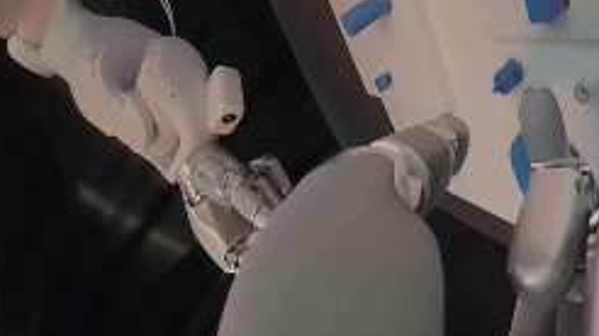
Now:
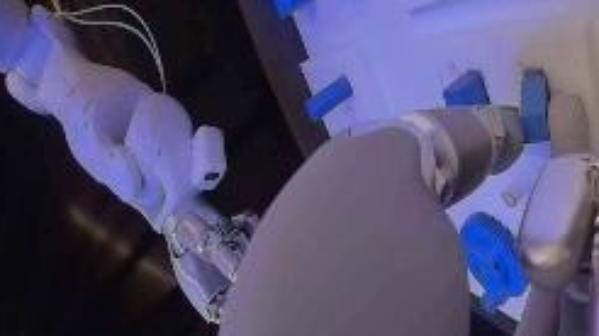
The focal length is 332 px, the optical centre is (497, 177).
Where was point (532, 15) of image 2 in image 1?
out of view
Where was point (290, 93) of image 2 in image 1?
[308, 36]
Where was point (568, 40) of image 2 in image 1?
out of view
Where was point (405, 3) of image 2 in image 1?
out of view
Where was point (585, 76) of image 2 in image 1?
out of view
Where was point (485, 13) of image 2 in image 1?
out of view
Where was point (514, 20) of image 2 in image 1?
out of view
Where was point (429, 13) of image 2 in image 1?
out of view
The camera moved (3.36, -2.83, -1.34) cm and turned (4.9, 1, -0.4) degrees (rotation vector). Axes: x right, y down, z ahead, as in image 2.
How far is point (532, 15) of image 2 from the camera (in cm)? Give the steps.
In image 1: out of view, so can't triangulate
Depth ≈ 13.1 cm
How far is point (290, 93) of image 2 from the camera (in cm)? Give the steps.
In image 1: (308, 36)
Lens distortion: too large to triangulate
Depth ≈ 44.6 cm
